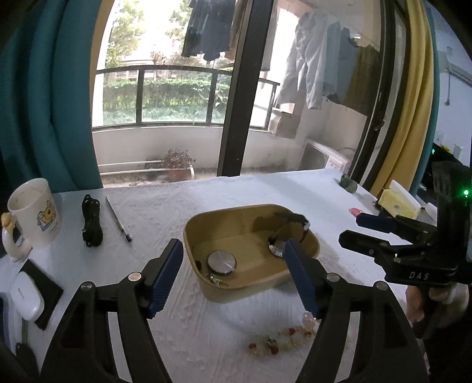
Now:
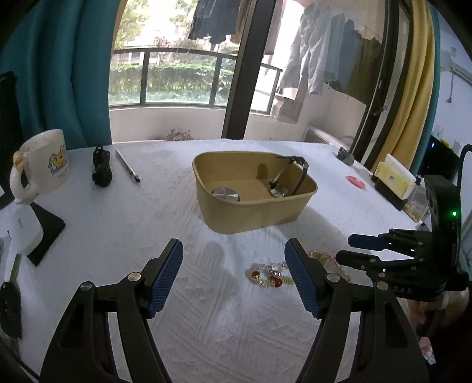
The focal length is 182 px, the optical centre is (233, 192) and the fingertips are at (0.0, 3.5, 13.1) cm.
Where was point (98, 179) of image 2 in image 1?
[89, 239]
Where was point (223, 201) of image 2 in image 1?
[216, 286]
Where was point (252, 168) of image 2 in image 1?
[250, 222]
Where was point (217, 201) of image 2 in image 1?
[210, 286]
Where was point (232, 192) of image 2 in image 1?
[228, 257]
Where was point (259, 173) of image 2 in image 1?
[257, 225]
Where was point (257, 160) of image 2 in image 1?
[255, 213]
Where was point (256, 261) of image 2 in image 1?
[253, 332]
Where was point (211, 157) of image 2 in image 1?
[204, 218]
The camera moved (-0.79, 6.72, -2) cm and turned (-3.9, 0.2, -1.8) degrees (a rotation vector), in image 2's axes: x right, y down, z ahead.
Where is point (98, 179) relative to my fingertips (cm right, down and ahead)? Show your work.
Same point in image 1: (89, 239)
Lens distortion: too large to triangulate
Estimated depth ≈ 21.5 cm
Right of the camera ≈ -19.9 cm
Down from the camera ≈ -1.9 cm
From the fingertips = (right, down, depth) − fingertips = (-19.9, -1.9, 21.5) − (0.0, 3.5, 13.1) = (-19.9, -5.4, 8.4) cm
Would the fingertips close on that exact spot? no
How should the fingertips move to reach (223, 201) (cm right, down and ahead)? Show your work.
Same point in image 1: (216, 286)
Lens distortion: too large to triangulate
Estimated depth ≈ 17.6 cm
Right of the camera = (x − centre x) × depth / focal length = (223 − 233) × 17.6 / 182 = -1.0 cm
Down from the camera = (y − centre y) × depth / focal length = (201 − 192) × 17.6 / 182 = 0.9 cm
From the fingertips = (right, down, depth) − fingertips = (-1.0, 0.9, 17.6) − (0.0, 3.5, 13.1) = (-1.0, -2.6, 4.5) cm
Would the fingertips close on that exact spot? no
